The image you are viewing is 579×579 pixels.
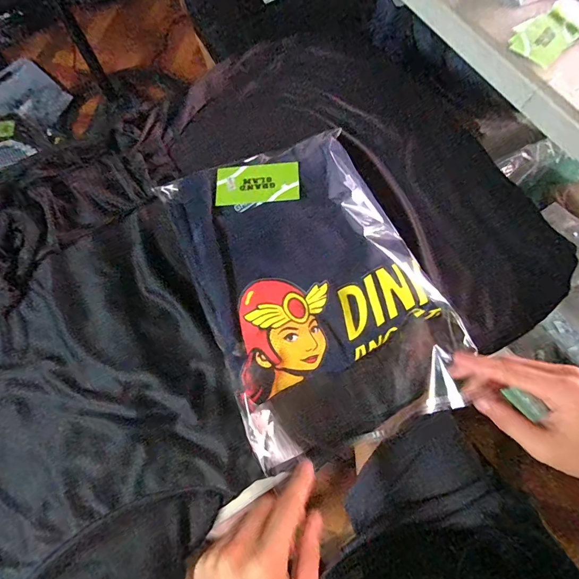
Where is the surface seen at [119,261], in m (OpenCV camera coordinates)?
(-0.195, -0.033, 0.422)

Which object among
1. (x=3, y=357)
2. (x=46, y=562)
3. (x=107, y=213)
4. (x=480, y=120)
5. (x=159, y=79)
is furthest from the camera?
(x=159, y=79)

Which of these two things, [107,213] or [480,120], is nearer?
[107,213]

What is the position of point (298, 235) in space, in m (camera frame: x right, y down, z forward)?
(0.010, -0.055, 0.377)

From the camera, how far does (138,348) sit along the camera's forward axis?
1.224 ft

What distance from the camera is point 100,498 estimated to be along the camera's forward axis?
33.3cm

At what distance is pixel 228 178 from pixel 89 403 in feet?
0.87

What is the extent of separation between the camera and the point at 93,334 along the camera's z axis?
1.250 ft

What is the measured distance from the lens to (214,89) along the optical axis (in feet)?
1.63

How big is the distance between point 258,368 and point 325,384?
0.266 ft

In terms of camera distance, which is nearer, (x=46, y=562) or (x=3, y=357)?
(x=46, y=562)

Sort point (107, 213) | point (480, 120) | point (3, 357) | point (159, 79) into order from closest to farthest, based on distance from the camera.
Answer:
point (3, 357) → point (107, 213) → point (480, 120) → point (159, 79)

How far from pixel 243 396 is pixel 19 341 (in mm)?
254

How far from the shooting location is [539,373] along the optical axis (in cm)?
32.0

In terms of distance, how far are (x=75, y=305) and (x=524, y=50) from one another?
0.59 m

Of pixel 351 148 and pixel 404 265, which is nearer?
pixel 404 265

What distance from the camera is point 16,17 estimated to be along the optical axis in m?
1.51

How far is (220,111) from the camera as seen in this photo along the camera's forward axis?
0.49m

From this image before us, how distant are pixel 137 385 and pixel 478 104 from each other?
0.86 meters

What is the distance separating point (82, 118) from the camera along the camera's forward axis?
1339 mm

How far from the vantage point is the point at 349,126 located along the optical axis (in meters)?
0.48

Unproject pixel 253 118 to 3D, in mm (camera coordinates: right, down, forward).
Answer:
(-49, -232, 499)

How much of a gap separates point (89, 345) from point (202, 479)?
0.18m
